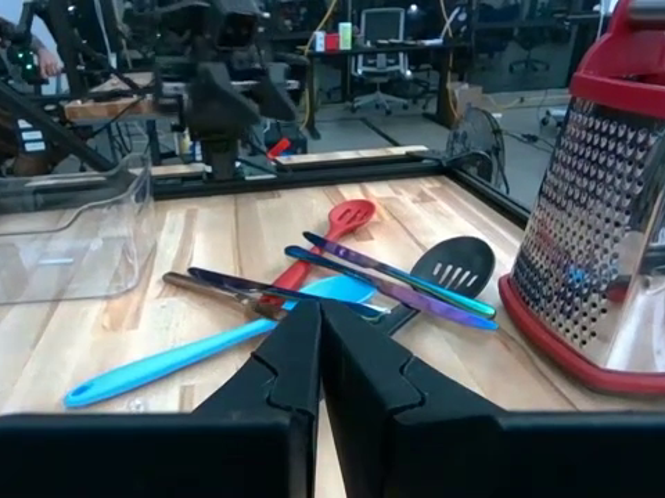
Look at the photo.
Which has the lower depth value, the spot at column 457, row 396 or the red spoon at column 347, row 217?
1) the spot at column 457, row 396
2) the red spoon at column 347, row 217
1

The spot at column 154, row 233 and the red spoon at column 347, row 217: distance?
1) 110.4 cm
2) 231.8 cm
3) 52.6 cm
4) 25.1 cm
4

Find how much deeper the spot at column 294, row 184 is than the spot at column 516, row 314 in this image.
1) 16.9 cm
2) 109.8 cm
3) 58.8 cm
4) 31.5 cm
4

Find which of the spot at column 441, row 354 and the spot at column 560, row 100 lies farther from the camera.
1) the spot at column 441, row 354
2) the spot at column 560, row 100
2

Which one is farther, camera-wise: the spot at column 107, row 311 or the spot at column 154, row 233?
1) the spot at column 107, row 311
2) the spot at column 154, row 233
2

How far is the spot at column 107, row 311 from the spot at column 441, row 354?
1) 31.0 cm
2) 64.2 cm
1

